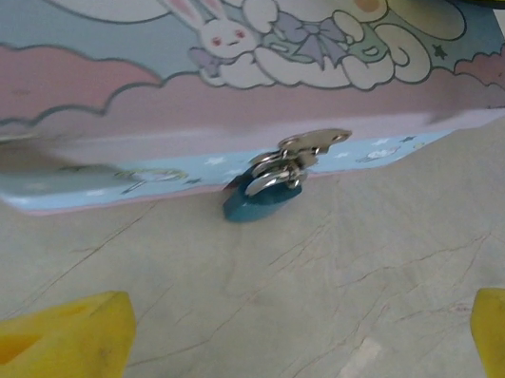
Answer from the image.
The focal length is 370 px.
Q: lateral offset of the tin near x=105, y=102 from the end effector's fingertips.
The side-to-side move that centers the gripper on the tin near x=105, y=102 is 39 millimeters to the left.

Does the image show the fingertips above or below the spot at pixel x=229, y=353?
The fingertips appear above the spot at pixel x=229, y=353 in the image.

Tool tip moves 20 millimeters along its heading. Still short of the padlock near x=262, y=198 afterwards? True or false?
true

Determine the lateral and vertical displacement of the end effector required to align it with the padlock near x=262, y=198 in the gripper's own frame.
The horizontal and vertical correction to target the padlock near x=262, y=198 is 13 millimeters to the left and 6 millimeters up.

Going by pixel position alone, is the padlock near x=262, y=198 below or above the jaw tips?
In the picture, the padlock near x=262, y=198 is above the jaw tips.

